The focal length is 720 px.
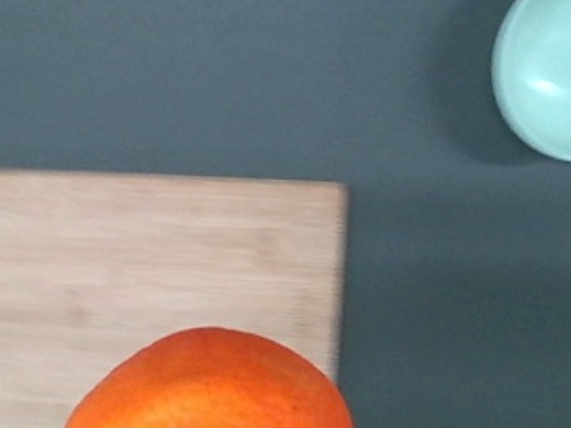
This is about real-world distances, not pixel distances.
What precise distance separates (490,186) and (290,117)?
0.16 meters

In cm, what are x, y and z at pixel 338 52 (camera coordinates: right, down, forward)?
(3.8, -11.7, 53.5)

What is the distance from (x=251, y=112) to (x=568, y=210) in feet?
0.84

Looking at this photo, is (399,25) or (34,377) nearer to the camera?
(399,25)

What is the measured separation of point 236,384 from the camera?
0.14 m

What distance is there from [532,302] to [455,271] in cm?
7.0

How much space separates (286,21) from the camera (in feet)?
1.74

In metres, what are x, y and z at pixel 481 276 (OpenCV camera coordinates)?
(0.156, 0.051, 0.580)

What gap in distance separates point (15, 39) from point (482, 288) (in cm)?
41.0

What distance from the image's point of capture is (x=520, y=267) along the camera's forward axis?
578mm

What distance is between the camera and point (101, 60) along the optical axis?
54.0 cm

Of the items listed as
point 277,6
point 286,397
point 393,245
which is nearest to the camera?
point 286,397

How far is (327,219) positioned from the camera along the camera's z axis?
0.56 m

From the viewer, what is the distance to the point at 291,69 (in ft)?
1.77

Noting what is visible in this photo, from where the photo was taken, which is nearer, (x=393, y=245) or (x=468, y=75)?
(x=468, y=75)

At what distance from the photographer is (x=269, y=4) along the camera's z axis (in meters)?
0.53

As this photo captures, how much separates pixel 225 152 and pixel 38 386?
26.4 cm

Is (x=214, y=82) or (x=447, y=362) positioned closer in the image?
(x=214, y=82)

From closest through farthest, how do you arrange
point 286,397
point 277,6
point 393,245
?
1. point 286,397
2. point 277,6
3. point 393,245

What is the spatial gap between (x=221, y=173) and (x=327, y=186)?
83mm

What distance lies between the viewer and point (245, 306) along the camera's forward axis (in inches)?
22.75

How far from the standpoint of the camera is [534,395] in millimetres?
609

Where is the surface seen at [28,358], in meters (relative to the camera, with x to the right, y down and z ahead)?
(-0.221, 0.124, 0.600)
